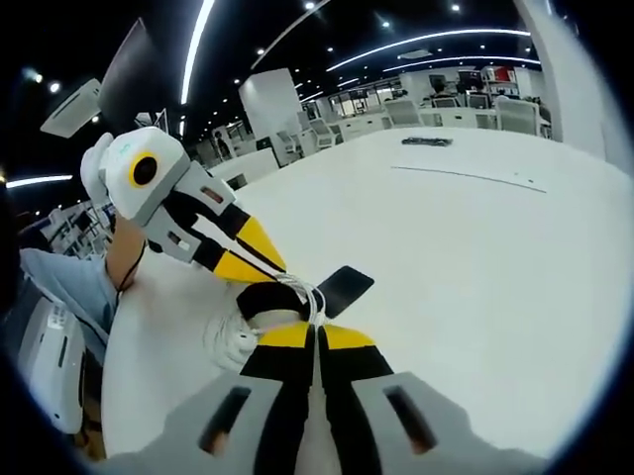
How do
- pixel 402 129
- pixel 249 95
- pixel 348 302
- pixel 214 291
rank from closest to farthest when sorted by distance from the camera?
1. pixel 348 302
2. pixel 214 291
3. pixel 402 129
4. pixel 249 95

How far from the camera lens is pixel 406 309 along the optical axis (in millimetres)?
141

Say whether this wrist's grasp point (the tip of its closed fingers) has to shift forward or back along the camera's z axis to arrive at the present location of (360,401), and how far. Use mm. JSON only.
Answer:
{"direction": "back", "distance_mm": 78}

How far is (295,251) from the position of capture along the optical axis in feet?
0.834

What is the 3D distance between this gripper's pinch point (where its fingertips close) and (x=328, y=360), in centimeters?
5.0

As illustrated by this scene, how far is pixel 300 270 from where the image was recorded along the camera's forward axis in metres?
0.220

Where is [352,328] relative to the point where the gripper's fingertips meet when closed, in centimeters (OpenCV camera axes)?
(1.5, 1.3, 1.6)

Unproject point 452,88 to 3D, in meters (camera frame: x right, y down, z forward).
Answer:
(3.132, -3.439, 3.126)

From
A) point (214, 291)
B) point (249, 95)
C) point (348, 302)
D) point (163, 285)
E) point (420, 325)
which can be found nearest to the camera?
point (420, 325)

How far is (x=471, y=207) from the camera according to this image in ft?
0.698

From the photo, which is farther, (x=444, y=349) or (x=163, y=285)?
(x=163, y=285)

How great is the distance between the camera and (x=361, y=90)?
4.776 m

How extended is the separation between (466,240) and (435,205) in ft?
0.276

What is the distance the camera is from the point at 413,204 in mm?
263

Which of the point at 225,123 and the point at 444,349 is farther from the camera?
the point at 225,123

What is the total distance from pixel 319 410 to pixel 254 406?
0.072m

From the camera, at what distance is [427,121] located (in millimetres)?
2023

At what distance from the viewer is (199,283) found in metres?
0.257

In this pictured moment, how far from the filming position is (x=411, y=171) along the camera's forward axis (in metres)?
0.364

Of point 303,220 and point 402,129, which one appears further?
point 402,129

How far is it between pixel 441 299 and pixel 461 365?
0.058 meters

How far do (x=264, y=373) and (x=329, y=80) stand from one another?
654.4cm

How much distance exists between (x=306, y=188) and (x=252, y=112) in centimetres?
541.0

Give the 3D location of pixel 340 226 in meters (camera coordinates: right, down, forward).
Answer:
(0.031, -0.014, 0.273)

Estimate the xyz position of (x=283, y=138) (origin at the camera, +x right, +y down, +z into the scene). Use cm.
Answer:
(-80.1, -240.8, 463.7)

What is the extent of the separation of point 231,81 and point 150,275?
18.793 feet

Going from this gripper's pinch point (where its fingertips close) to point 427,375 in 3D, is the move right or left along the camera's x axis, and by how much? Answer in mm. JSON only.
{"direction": "right", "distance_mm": 56}
